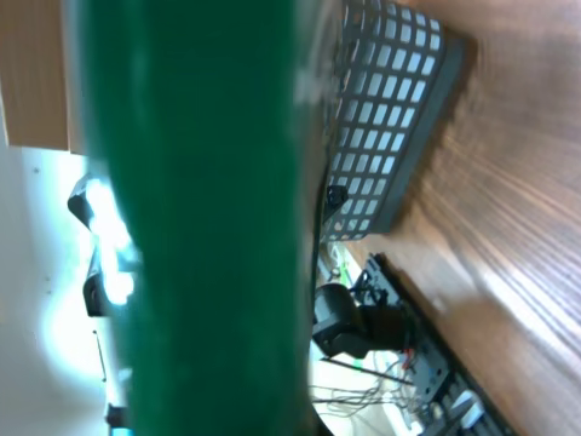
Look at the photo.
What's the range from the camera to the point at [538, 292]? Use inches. Roughly 16.3 in from the viewpoint.
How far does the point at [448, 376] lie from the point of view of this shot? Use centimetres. I'd say 48.4 cm.
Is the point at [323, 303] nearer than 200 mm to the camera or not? nope
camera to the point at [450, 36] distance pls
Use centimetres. 52.9 cm from the camera.
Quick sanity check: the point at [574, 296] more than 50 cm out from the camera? nope
